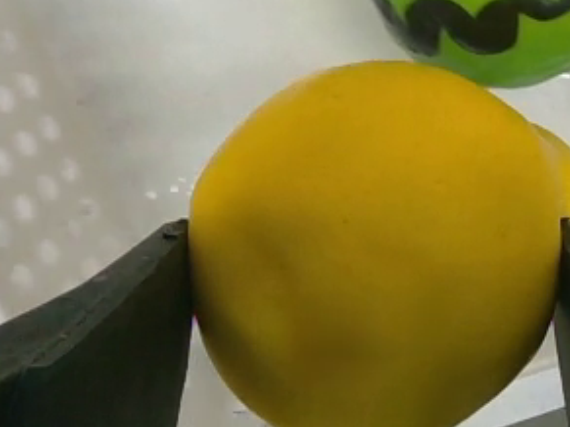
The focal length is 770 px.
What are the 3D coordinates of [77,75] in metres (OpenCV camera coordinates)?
(-0.069, -0.047, 0.272)

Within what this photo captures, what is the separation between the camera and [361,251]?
0.117m

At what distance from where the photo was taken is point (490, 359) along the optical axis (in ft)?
0.388

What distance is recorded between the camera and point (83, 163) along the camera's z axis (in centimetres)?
27.2

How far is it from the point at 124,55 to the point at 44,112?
0.032 m

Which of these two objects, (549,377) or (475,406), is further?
(549,377)

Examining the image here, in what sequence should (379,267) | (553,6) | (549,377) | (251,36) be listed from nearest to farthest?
(379,267) < (553,6) < (549,377) < (251,36)

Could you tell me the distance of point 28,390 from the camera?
84 mm

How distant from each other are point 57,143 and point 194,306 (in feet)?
0.465

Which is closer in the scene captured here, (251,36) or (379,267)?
(379,267)

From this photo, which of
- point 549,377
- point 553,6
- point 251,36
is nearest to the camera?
point 553,6

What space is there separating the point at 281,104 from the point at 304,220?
24 millimetres

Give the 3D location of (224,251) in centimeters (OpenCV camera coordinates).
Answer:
(-0.9, 0.6, 13.0)

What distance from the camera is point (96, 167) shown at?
0.916ft

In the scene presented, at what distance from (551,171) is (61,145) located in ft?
0.591

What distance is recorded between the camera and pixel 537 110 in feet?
0.850

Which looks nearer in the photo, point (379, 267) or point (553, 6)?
point (379, 267)

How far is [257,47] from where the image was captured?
262 millimetres

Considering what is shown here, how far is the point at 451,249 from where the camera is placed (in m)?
0.115

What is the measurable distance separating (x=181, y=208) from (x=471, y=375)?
7.21 inches

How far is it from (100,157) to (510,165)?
189 mm

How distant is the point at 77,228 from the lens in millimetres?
258

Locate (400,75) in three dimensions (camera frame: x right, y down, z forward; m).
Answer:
(0.020, -0.024, 0.130)
